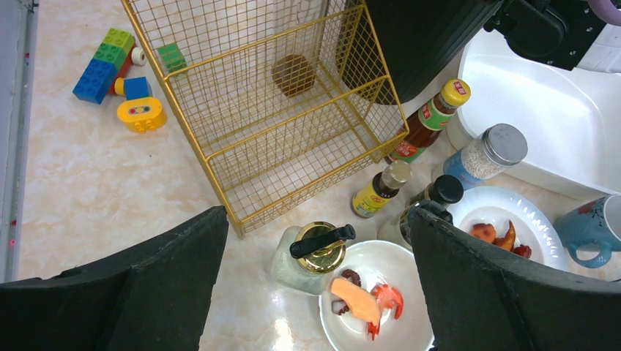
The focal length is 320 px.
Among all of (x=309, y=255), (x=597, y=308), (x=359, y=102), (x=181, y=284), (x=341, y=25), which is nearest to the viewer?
(x=597, y=308)

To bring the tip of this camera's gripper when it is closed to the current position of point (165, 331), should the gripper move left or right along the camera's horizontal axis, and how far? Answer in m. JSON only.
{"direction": "left", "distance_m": 0.044}

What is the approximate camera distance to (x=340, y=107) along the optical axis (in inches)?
22.12

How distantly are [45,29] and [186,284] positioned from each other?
656 mm

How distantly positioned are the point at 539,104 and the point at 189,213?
27.32 inches

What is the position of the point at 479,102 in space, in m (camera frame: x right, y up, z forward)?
(0.321, 0.145, 0.618)

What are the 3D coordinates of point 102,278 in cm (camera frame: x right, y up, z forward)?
(-4.6, -2.2, 6.7)

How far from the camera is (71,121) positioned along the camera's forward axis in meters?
0.480

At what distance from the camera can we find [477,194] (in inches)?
19.72

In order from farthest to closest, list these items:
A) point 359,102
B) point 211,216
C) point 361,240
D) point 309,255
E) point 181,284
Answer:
point 359,102 → point 361,240 → point 309,255 → point 211,216 → point 181,284

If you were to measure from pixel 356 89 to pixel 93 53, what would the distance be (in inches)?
17.93

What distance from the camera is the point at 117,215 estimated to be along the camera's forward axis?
1.453 feet

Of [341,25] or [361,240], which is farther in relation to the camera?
[361,240]

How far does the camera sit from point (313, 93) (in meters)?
0.566

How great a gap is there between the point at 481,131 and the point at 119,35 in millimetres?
644

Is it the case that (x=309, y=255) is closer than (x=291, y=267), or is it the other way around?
(x=309, y=255)

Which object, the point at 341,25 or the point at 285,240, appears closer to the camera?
the point at 285,240

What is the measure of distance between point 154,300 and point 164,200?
1.362 feet

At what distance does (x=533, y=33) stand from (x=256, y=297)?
1.396 ft

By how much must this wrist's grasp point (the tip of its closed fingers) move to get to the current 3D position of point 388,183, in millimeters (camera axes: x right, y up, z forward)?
(86, 10, 226)

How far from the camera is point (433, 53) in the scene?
446 mm

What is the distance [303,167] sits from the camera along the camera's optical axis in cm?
51.3

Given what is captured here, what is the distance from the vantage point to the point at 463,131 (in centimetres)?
50.3

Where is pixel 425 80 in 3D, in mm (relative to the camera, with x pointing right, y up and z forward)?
(184, 160, 526)

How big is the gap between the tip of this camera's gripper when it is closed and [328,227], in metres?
0.071

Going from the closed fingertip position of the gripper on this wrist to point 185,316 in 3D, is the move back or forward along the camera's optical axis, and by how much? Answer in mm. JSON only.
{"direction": "back", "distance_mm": 45}

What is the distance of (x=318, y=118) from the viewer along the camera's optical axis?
0.549 m
